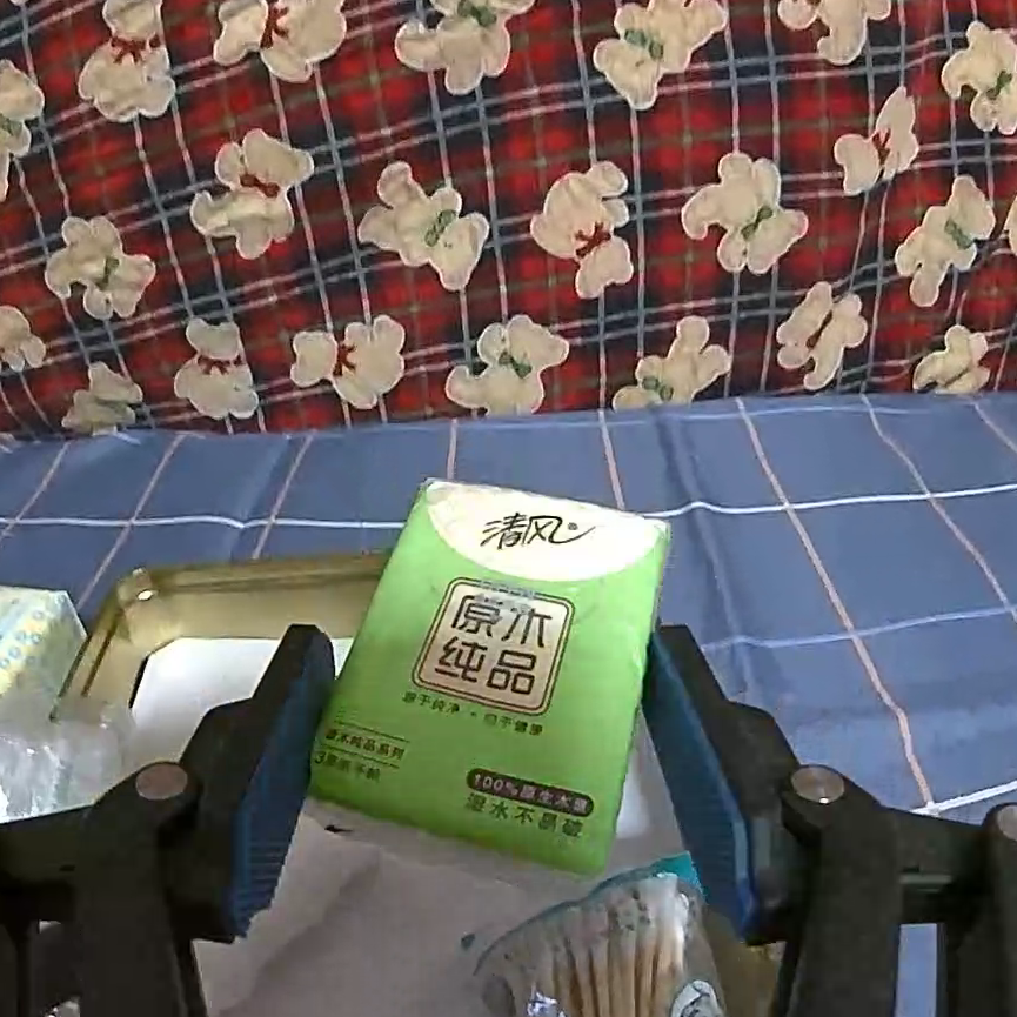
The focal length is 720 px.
[INFO] the green tissue pack at 484,703 aperture needed: 5 centimetres.
[INFO] the green tissue pack at 484,703 observed depth: 10 centimetres.
